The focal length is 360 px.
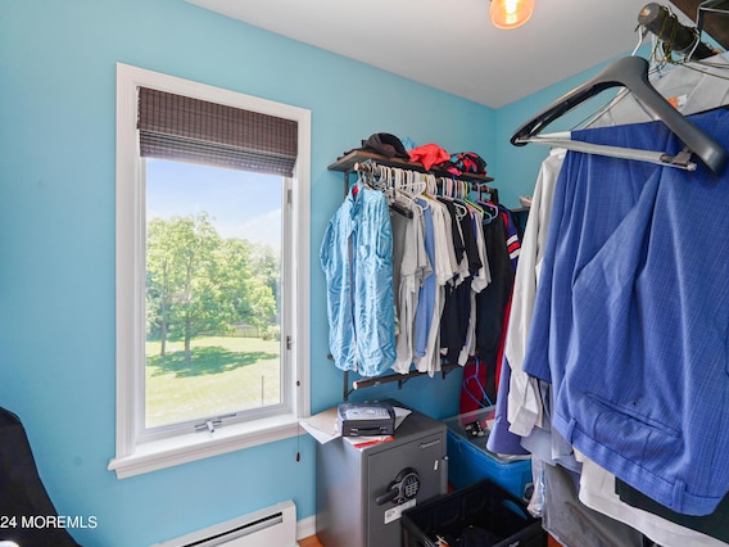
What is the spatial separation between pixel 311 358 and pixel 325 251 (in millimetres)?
574

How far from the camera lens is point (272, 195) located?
1.93 meters

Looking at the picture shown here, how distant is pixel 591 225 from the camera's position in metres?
0.64

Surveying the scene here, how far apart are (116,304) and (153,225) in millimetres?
380

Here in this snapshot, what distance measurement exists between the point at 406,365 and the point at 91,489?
1.36 meters

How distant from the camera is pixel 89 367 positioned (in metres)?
1.48

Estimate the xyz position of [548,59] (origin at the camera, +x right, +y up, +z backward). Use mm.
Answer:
(1033, 1194, -1970)

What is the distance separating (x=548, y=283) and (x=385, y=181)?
1.18 metres

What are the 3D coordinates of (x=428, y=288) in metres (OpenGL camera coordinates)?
(0.30, -0.07, -1.64)

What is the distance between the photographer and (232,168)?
1785mm

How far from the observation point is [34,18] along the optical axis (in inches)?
55.1

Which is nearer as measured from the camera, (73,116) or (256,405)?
(73,116)

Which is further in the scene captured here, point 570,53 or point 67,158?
point 570,53

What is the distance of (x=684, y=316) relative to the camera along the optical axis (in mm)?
498

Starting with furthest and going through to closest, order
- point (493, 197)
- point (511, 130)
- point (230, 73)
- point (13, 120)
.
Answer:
point (511, 130) → point (493, 197) → point (230, 73) → point (13, 120)

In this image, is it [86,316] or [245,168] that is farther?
[245,168]

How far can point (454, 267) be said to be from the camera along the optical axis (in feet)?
5.22

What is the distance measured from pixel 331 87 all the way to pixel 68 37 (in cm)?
110

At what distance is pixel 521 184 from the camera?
2.42m

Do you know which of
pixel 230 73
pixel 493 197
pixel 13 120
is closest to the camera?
pixel 13 120

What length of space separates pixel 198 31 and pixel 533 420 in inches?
78.8

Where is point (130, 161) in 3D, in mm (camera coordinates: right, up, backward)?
(-963, 464, -1541)

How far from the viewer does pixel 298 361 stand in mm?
1876
